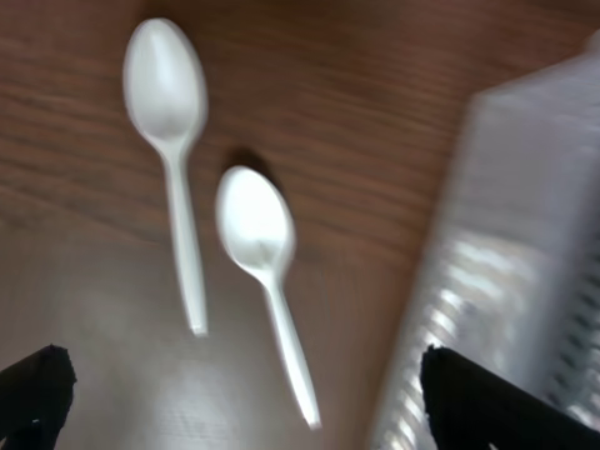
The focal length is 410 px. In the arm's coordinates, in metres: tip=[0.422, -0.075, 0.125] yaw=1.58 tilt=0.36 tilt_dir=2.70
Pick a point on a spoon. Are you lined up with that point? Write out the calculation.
Spoon: pixel (255, 220)
Spot straight below the gripper: (201, 251)
Gap right in the picture ≈ 0.029 m
Gap up in the picture ≈ 0.019 m
Picture right, in the arm's axes = (cos(yaw), sin(yaw)) = (cos(1.58), sin(1.58)) = (-0.009, 1.000)
Picture up, in the arm's axes = (-sin(yaw), cos(yaw)) = (-1.000, -0.009)
Move = gap right × picture right + gap up × picture up = 0.029 × (-0.009, 1.000) + 0.019 × (-1.000, -0.009) = (-0.019, 0.029) m
Goal = tip + move = (0.422, -0.075) + (-0.019, 0.029) = (0.403, -0.046) m
Distance to move = √((-0.019)² + 0.029²) = 0.035 m
Lined up (within 0.02 m)? 0.035 ≥ 0.02, so no
